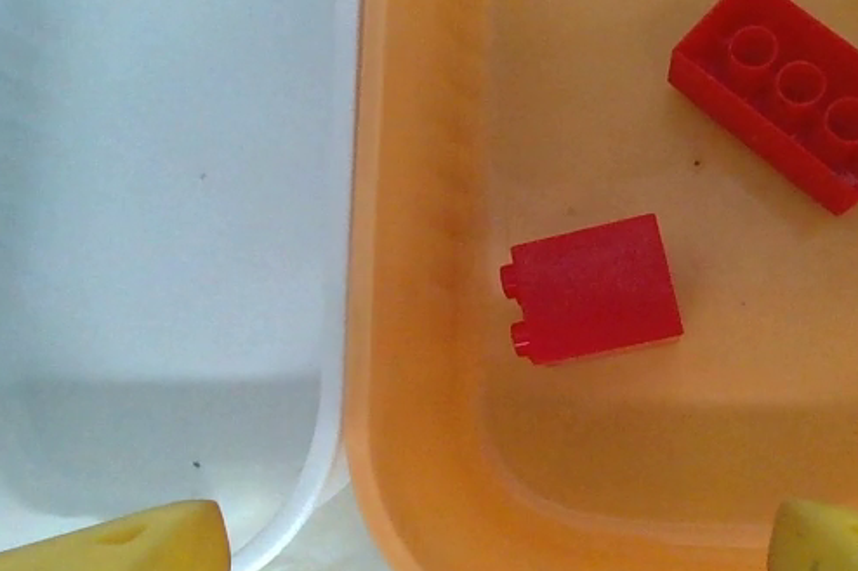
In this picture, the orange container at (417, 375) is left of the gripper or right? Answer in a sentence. To line up with the orange container at (417, 375), the gripper must shift left.
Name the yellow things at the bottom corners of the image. The gripper's fingers
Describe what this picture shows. Two red toy bricks sit in an orange container beside a white container, with yellow gripper fingers visible at the bottom corners.
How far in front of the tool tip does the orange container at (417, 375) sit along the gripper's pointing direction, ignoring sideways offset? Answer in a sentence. The forward offset of the orange container at (417, 375) from the gripper's fingertips along the gripper's pointing direction is 0.077 m.
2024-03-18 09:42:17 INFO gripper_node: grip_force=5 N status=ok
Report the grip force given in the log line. The logged grip force is 5 N.
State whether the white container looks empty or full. The part of it in view looks empty, apart from a couple of tiny specks.
